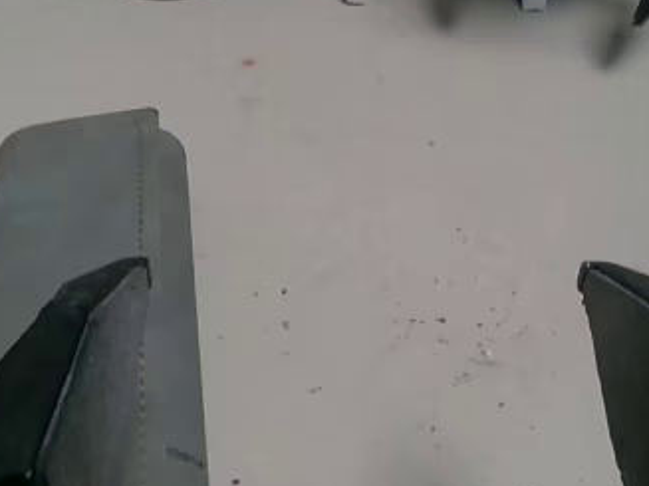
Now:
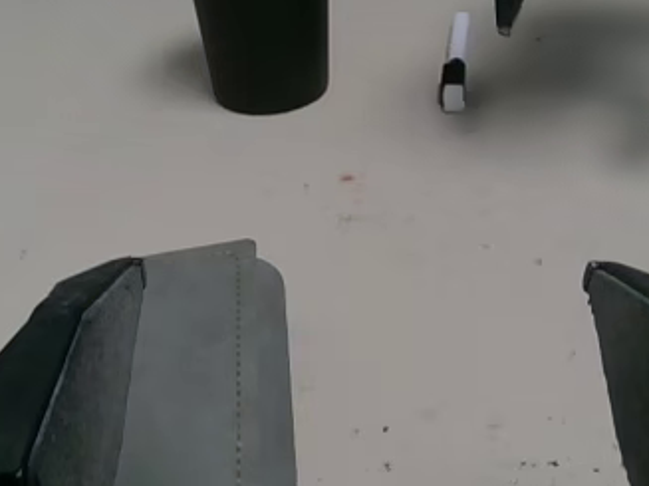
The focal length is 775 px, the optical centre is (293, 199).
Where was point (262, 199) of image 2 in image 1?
[163, 80]
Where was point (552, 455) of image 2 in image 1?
[439, 315]
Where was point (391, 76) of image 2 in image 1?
out of view
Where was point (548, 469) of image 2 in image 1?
[436, 325]
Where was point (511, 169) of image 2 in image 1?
[409, 59]
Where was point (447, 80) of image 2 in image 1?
out of view
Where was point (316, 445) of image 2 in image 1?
[217, 307]
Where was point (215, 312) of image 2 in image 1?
[117, 177]
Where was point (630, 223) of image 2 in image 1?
[518, 111]
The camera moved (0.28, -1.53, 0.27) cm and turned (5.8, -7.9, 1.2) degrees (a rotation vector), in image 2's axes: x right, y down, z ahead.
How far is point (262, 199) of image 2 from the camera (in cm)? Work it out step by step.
In image 1: (163, 80)
Lens distortion: small
Corrected for the turn = (163, 80) rotated by (-5.8, 7.9, -1.2) degrees = (270, 162)
Disparity in y = 162 - 199 = -37 px
Pixels from centre = 162 - 199 = -37 px
Depth = (focal length * move down - pixels from centre * move ahead) / disparity = (775 * (-1.53) - (-37) * 0.27) / (-37) = (-1185.75 - (-9.99)) / (-37) = -1175.76 / (-37) = 31.8 cm
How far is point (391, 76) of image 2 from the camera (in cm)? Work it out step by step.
In image 1: out of view, so can't triangulate
Estimated depth ~ 40.0 cm
